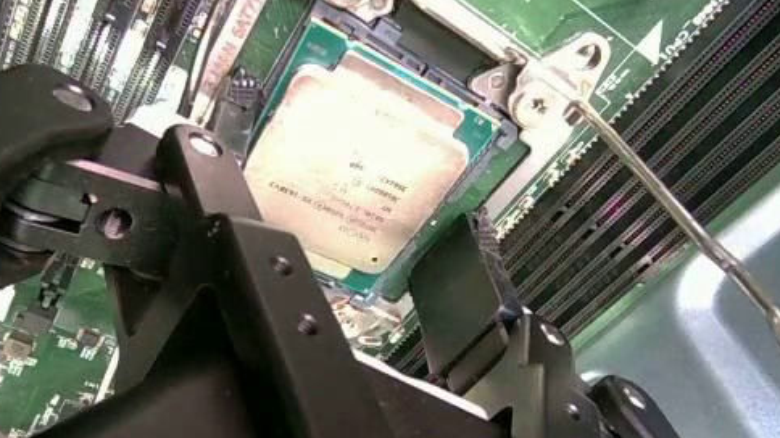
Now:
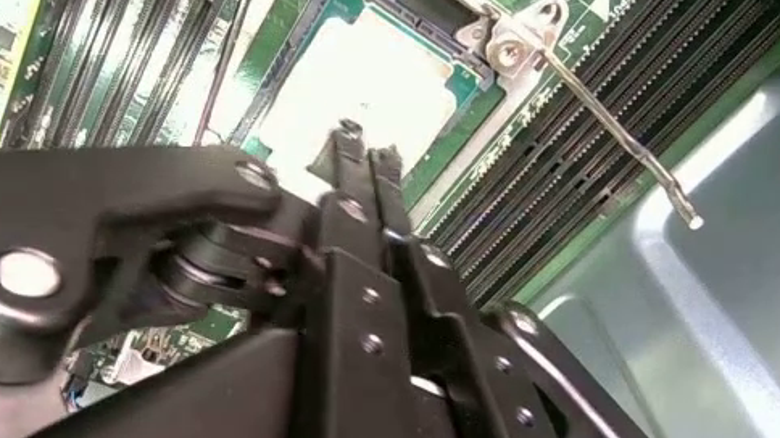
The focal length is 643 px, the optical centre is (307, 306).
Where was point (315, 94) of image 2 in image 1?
[296, 156]
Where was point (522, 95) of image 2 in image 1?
[550, 152]
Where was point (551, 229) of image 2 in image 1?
[579, 299]
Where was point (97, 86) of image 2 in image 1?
hidden
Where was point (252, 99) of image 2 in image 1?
hidden
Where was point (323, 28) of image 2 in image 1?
[297, 75]
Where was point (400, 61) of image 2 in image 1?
[401, 117]
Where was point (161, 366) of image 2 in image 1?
out of view
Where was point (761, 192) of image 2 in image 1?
out of view
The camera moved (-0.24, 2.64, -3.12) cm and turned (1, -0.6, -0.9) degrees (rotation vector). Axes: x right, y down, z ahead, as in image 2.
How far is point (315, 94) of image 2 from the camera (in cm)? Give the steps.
In image 1: (296, 156)
Lens distortion: small
Corrected for the turn = (296, 156) rotated by (-1, 0.6, 0.9) degrees = (305, 168)
Shift in y = 168 - 94 = 74 px
Pixels from centre = 168 - 306 = -138 px
Depth = (focal length · move down - pixels from centre · move ahead) / shift = (643 · 2.64 - (-138) · (-3.12)) / 74 = (1697.52 - 430.56) / 74 = 1266.96 / 74 = 17.1 cm
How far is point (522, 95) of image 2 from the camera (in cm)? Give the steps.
In image 1: (550, 152)
Lens distortion: small
Corrected for the turn = (550, 152) rotated by (-1, 0.6, 0.9) degrees = (559, 167)
Shift in y = 167 - 95 = 72 px
Pixels from centre = 167 - 306 = -139 px
Depth = (focal length · move down - pixels from centre · move ahead) / shift = (643 · 2.64 - (-139) · (-3.12)) / 72 = (1697.52 - 433.68) / 72 = 1263.84 / 72 = 17.6 cm
